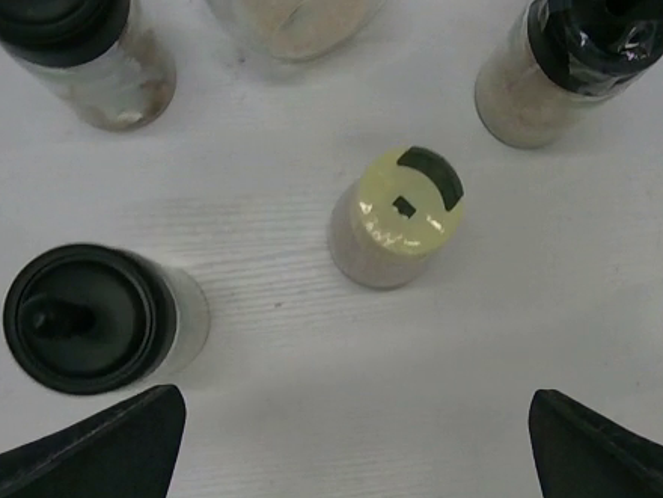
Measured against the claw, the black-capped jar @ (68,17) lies left.
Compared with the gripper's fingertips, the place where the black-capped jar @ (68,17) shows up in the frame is higher.
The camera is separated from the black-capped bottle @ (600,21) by 0.254 m.
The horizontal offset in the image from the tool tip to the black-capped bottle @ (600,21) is 0.101 m to the right.
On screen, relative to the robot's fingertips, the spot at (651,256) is higher.
